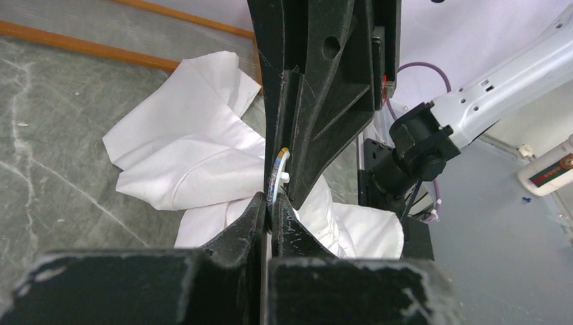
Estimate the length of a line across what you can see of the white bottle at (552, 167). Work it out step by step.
Real span ~ 7.6 cm
Edges: (544, 154), (564, 185)
Apparent span = sqrt((564 - 544)**2 + (185 - 154)**2) = 37 px
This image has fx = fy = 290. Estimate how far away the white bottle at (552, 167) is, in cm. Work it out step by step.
Distance = focal length * real span / apparent span = 290 * 7.6 / 37 = 59.6 cm
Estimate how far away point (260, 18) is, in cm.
14.2
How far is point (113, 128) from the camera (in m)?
0.374
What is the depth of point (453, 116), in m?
0.371
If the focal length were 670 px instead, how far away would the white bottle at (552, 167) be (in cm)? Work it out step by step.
Distance = focal length * real span / apparent span = 670 * 7.6 / 37 = 137.6 cm
